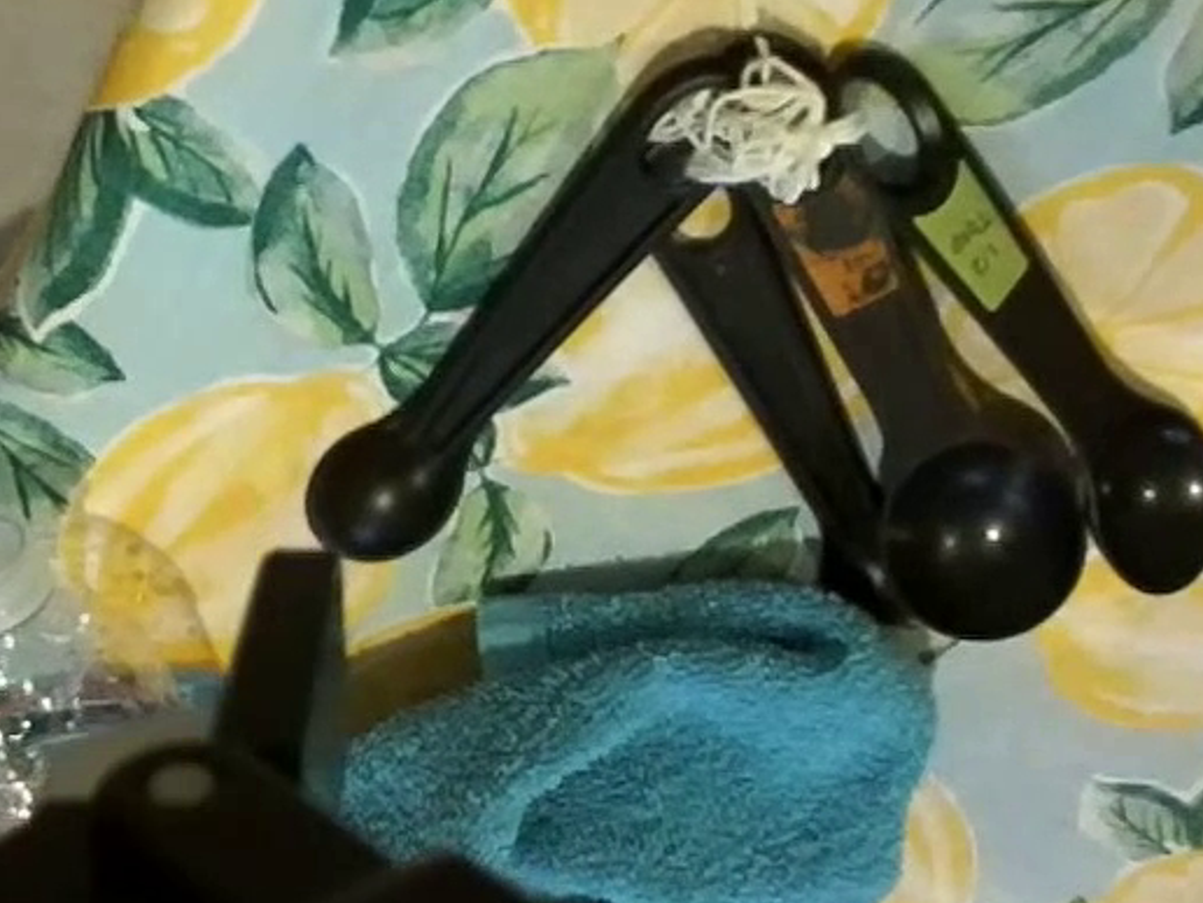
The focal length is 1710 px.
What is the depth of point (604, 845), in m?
0.359
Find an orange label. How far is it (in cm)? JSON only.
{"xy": [845, 271], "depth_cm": 32.4}
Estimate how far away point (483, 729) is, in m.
0.350
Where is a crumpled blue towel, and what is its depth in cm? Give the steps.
Position in the image: (677, 759)
Edges: (481, 662), (901, 864)
Span in pixels = √((901 − 481)² + (864 − 662)²) = 466 px
Actual span ≈ 10.3 cm
Distance = focal length × actual span ÷ span in pixels = 1710 × 10.3 ÷ 466 = 37.8 cm
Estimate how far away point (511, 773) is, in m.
0.343
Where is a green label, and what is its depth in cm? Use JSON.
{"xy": [973, 236], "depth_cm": 32.0}
